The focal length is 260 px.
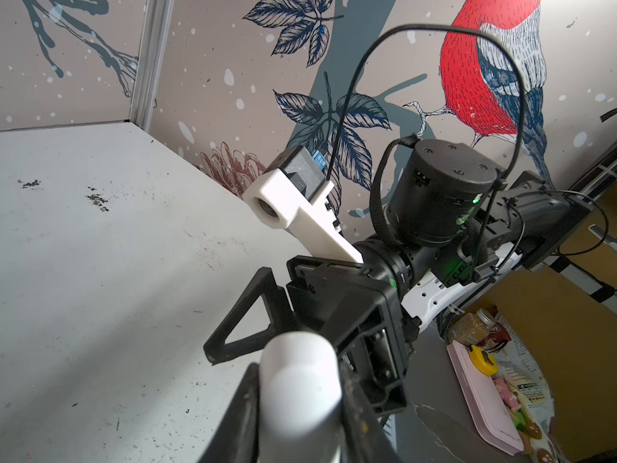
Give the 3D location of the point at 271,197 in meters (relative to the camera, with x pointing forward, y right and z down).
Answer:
(0.156, -0.023, -0.019)

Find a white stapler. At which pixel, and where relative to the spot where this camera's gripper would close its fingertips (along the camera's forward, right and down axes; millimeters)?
(299, 392), offset (-24, 3, -8)

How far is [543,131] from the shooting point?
1.782 ft

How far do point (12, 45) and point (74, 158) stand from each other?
0.191m

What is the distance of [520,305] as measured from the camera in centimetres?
75.2

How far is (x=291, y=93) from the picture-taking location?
609 millimetres

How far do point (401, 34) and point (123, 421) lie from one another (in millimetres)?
708

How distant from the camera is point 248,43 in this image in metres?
0.589

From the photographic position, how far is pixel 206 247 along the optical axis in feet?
1.671

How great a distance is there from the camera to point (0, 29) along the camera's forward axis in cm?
40.3

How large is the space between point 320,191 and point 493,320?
690 mm

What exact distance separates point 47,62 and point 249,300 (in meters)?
0.653

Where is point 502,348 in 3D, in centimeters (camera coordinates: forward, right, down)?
(70.1, 49.8, 28.2)

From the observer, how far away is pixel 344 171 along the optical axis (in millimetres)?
658

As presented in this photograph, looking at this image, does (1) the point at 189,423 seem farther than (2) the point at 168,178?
No

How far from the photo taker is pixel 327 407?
72 millimetres

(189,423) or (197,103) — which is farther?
(197,103)
